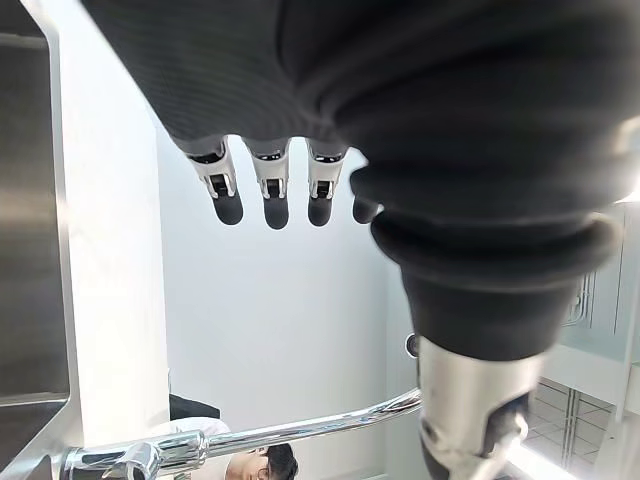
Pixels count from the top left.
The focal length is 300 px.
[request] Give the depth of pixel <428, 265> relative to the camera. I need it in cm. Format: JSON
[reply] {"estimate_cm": 6.8}
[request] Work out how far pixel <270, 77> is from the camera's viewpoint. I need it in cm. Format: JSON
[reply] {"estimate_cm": 6.8}
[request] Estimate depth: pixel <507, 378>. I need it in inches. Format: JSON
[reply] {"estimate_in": 2.9}
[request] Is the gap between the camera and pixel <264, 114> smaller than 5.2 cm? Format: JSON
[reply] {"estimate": false}
